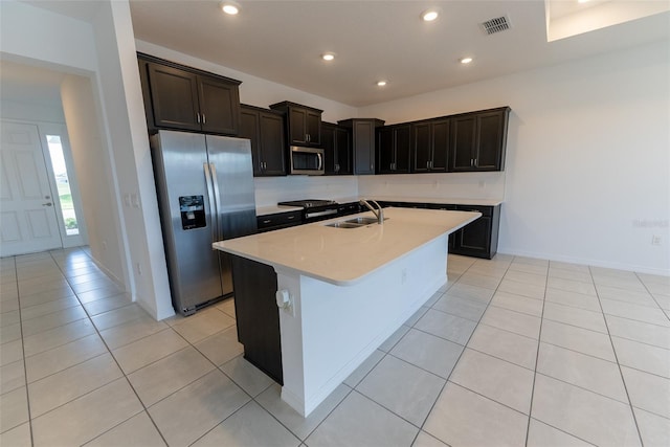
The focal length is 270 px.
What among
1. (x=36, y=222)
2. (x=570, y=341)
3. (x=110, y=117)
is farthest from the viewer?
(x=36, y=222)

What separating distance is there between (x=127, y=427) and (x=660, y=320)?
3976 millimetres

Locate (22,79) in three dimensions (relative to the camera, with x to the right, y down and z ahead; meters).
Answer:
(-4.00, -1.85, 3.45)

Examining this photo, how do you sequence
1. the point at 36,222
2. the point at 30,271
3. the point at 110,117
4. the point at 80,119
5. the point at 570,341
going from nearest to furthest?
the point at 570,341 → the point at 110,117 → the point at 80,119 → the point at 30,271 → the point at 36,222

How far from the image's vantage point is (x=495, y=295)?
2848mm

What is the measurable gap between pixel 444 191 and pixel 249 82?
3551mm

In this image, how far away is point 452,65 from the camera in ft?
11.4

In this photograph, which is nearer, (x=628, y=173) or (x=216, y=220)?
(x=216, y=220)

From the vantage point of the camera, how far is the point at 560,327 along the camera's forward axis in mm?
2254

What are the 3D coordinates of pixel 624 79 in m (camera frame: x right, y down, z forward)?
(3.44, -1.72, 3.20)

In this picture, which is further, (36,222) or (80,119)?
(36,222)

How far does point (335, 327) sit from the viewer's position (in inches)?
64.4

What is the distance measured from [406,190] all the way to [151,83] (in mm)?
4123

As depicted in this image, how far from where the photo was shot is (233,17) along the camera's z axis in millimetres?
2342

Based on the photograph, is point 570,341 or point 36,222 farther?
point 36,222

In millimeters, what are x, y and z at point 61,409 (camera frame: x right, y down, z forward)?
(-1573, 1071, 1546)

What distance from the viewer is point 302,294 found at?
4.46ft

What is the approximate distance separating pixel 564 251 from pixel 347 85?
4019mm

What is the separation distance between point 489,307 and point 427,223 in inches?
43.0

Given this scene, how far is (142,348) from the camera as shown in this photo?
6.88 feet

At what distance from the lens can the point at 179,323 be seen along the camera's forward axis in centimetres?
243

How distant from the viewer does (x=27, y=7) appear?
2.09 meters

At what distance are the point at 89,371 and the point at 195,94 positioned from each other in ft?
7.94
